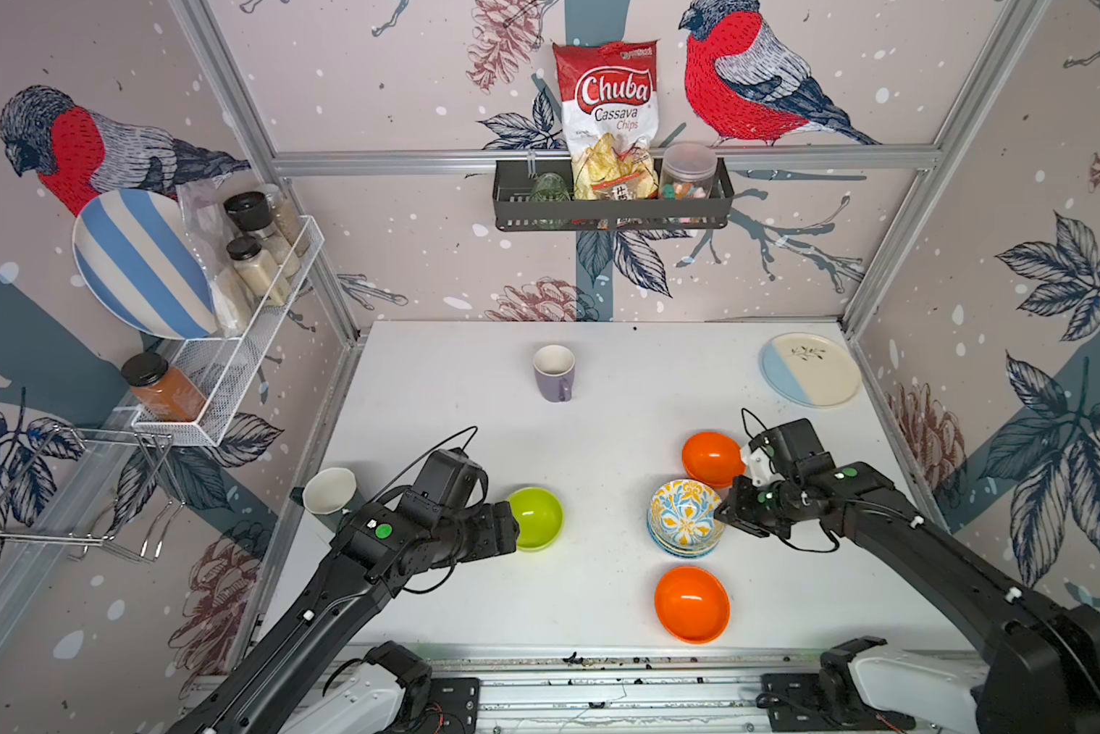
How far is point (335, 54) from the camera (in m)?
0.837
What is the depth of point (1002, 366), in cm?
83.5
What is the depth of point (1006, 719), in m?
0.422
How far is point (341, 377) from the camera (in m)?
1.202
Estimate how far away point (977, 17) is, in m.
0.798
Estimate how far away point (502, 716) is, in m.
0.745
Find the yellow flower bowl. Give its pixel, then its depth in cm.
(682, 551), 81.7 cm
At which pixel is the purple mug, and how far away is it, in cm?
(554, 372), 102.3 cm
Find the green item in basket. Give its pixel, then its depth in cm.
(542, 191), 93.4 cm
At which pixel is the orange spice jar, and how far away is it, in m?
(158, 392), 0.622 m
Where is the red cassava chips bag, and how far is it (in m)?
(609, 92), 0.804 m
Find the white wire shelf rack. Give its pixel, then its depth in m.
(215, 364), 0.757 m
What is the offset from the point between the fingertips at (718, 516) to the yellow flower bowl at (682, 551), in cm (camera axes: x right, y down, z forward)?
-6.2, 4.8, -2.2
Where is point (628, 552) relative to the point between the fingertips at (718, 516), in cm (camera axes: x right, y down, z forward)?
-13.7, 7.7, 5.5
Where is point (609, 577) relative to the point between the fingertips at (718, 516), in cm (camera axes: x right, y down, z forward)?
-17.2, 10.9, 2.9
